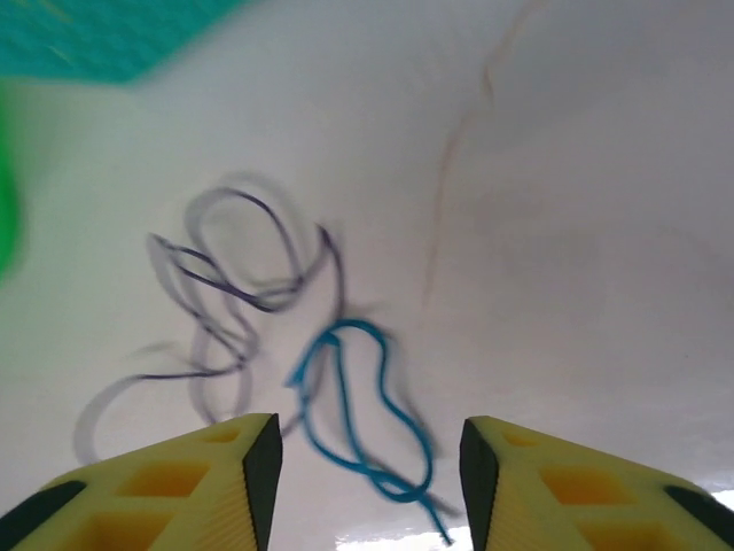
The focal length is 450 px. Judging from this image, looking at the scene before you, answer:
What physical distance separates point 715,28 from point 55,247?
0.872ft

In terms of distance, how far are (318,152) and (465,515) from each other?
13.5 cm

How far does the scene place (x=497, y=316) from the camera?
0.468ft

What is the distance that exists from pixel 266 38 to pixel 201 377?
136 mm

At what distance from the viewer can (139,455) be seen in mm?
72

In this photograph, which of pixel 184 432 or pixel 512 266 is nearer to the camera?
pixel 512 266

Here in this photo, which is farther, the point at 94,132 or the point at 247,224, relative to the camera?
the point at 94,132

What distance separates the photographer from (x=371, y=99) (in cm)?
15.6

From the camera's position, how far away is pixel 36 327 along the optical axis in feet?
0.72

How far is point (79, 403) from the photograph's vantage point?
0.21 m

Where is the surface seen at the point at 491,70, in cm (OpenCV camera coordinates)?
(4.0, -6.5, 14.1)

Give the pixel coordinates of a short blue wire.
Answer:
(361, 419)

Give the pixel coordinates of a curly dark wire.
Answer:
(229, 281)

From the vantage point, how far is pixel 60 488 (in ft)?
0.20

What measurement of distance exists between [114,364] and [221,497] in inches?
6.69

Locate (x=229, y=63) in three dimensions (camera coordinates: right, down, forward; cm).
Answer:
(-5.3, -8.3, 17.6)

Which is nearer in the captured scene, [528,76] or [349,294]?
[528,76]

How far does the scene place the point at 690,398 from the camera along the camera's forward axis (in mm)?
124

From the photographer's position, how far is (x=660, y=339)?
12.7 cm
